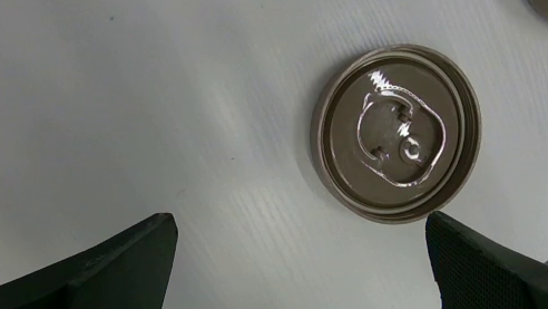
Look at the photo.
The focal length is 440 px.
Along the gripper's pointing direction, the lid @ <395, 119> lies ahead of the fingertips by 13.0 cm.
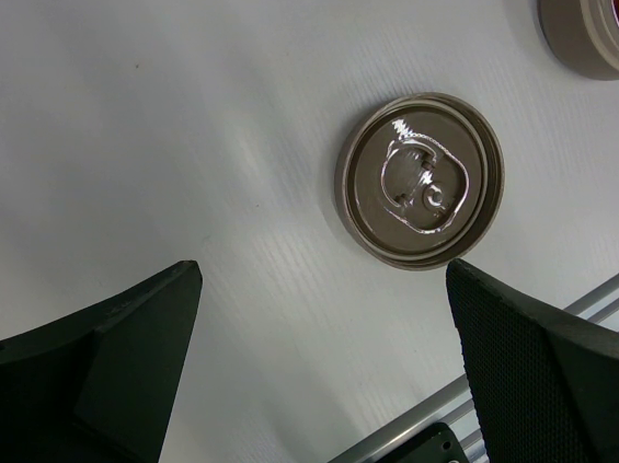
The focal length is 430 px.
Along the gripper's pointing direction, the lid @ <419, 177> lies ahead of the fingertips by 12.6 cm.
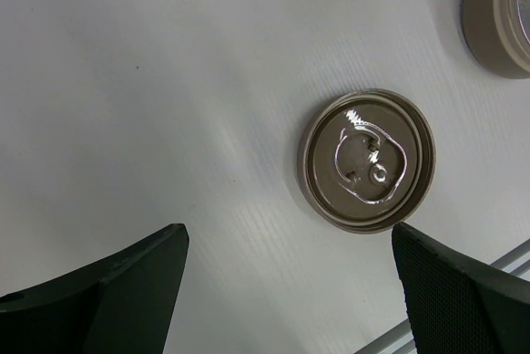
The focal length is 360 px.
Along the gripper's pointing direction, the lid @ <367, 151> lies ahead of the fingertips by 13.1 cm.
